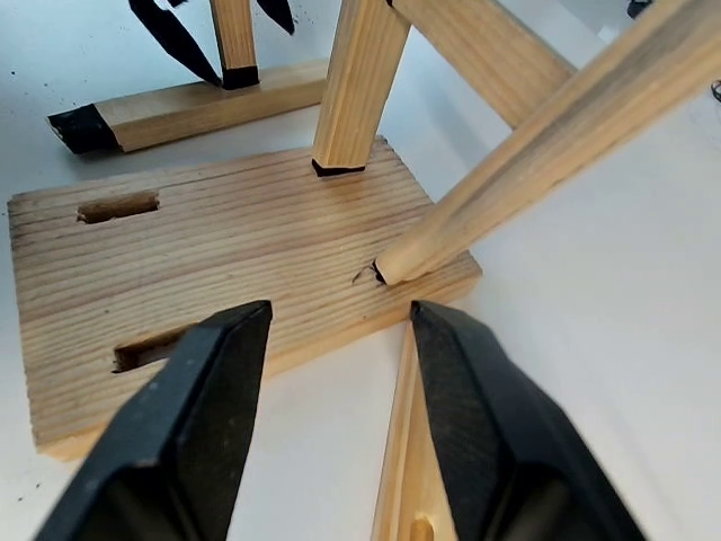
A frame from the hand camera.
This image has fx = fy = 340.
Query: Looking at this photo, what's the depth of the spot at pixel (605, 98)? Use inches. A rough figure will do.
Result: The spot at pixel (605, 98) lies at roughly 4 in from the camera.
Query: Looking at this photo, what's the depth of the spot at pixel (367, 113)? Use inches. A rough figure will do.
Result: The spot at pixel (367, 113) lies at roughly 8 in from the camera.
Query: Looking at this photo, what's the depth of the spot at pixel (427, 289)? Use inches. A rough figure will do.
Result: The spot at pixel (427, 289) lies at roughly 8 in from the camera.
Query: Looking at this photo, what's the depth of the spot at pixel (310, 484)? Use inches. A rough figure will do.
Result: The spot at pixel (310, 484) lies at roughly 6 in from the camera.
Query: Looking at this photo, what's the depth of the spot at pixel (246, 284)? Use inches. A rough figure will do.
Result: The spot at pixel (246, 284) lies at roughly 7 in from the camera.
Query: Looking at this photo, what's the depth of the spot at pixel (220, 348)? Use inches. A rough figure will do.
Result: The spot at pixel (220, 348) lies at roughly 3 in from the camera.
